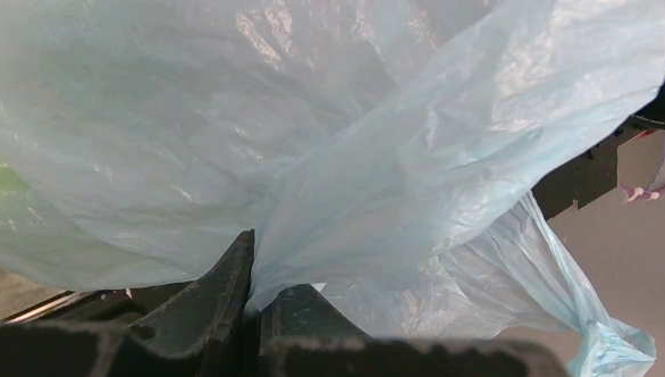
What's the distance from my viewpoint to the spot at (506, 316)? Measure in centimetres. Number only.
24.3

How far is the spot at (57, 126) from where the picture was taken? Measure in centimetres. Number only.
21.3

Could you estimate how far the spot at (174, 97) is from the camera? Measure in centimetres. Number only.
23.7

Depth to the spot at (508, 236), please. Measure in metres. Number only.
0.230

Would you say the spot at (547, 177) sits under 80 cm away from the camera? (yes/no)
Yes.

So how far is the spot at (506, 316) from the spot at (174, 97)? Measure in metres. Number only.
0.193

